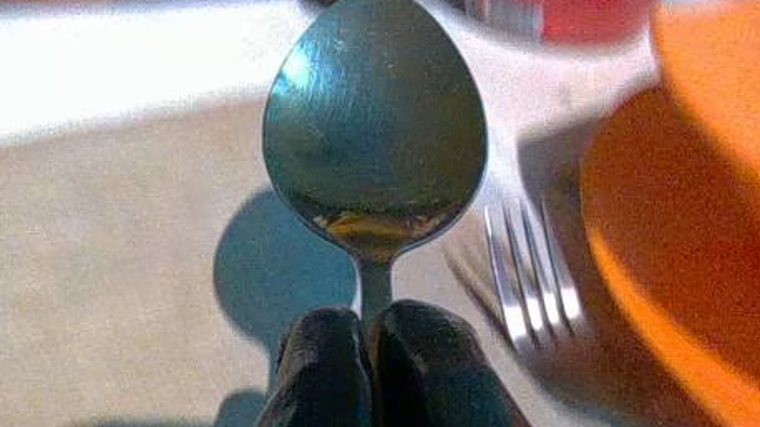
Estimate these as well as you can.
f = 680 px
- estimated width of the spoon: 4.5 centimetres.
